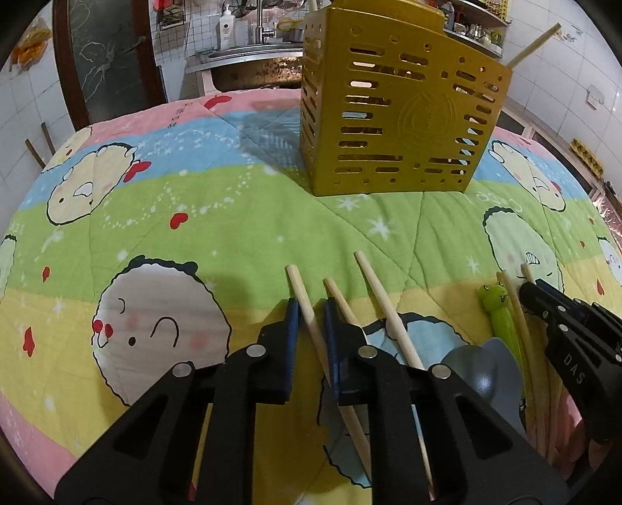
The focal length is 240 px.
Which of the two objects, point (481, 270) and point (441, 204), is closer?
point (481, 270)

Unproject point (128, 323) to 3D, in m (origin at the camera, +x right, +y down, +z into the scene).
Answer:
(-0.106, 0.044, 0.104)

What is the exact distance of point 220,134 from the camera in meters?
0.213

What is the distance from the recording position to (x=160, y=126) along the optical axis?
0.239 meters

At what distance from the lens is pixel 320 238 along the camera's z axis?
147 millimetres

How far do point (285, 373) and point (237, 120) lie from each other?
25.6cm

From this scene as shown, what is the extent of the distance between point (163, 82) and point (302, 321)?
1.506m

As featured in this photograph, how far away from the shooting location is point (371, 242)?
147mm

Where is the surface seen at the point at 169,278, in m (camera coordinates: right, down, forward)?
(-0.084, 0.018, 0.124)

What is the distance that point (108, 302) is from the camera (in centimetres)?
10.9

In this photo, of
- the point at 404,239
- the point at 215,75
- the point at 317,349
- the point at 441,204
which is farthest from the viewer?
the point at 215,75

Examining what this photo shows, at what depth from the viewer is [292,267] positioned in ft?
0.435

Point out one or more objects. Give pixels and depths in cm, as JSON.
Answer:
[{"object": "cartoon quilt", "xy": [202, 218], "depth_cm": 15.1}, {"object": "grey spoon", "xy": [478, 369], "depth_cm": 9.0}, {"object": "yellow slotted holder", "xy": [400, 117], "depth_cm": 12.9}, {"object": "sink", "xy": [253, 66], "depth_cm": 72.7}]

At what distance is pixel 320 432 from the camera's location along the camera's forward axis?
0.084 m

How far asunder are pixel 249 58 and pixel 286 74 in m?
0.215

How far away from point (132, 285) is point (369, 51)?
193 mm

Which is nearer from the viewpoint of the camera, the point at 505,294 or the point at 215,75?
the point at 505,294

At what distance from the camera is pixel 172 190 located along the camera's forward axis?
0.166 meters
